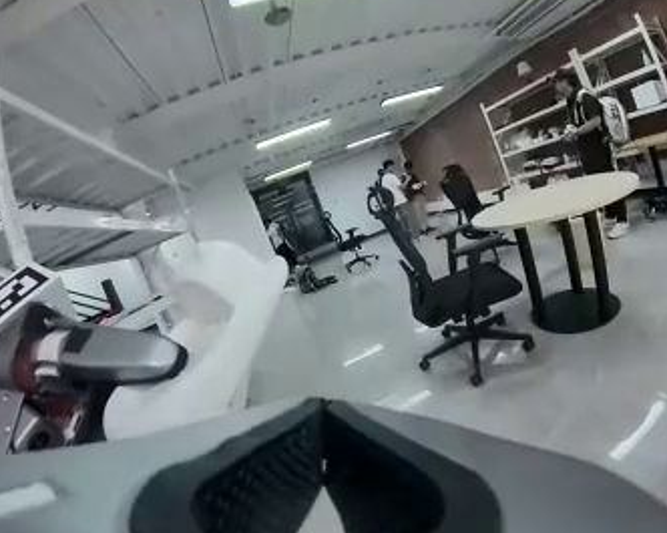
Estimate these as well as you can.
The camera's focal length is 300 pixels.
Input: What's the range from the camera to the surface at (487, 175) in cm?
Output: 556 cm
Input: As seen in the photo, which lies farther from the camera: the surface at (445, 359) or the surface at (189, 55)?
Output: The surface at (189, 55)
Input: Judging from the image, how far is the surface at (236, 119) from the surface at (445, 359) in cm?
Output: 377 cm
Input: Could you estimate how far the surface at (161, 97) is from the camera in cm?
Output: 250 cm
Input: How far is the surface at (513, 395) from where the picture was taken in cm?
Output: 123 cm
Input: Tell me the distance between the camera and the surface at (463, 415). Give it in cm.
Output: 125 cm
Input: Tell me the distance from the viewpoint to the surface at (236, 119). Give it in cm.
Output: 374 cm
